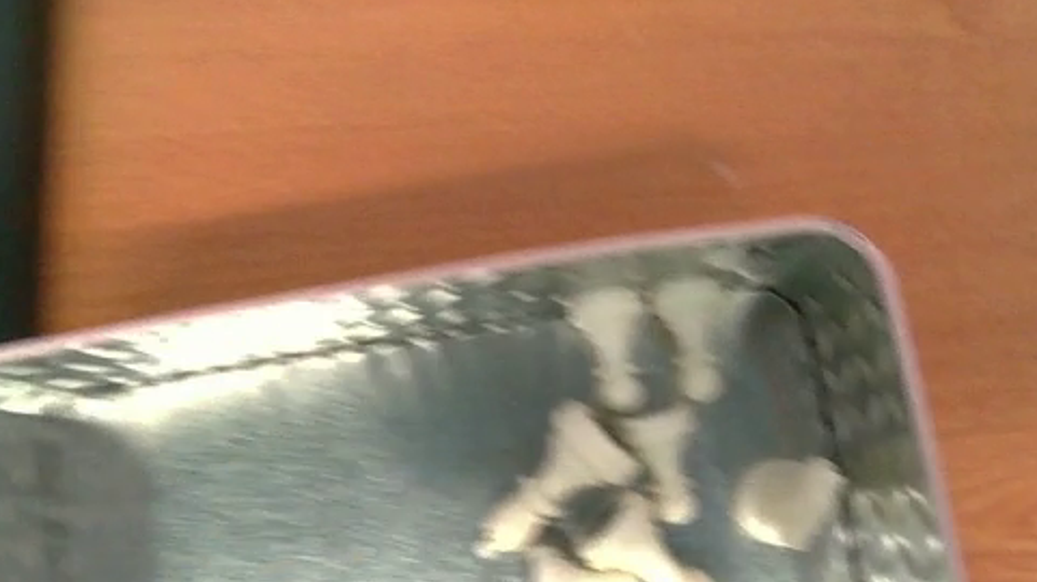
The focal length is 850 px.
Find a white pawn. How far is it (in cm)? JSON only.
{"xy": [787, 499], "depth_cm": 16.2}
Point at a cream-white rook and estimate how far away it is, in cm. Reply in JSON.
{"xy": [587, 458], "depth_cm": 16.8}
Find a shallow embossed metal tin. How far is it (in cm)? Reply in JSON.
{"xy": [180, 516], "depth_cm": 18.4}
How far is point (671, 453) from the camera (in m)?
0.173
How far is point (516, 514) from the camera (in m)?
0.177
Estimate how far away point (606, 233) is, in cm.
19.4
